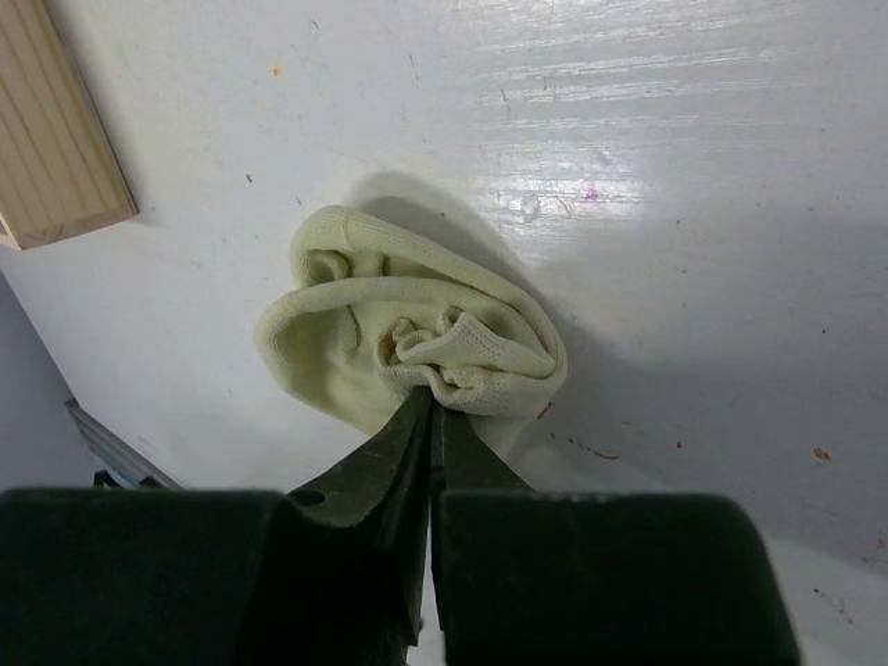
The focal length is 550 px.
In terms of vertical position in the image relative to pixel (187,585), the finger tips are further up.
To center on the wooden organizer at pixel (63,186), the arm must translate left.
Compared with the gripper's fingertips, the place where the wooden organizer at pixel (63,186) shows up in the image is higher.
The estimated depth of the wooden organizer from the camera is 22.6 centimetres.
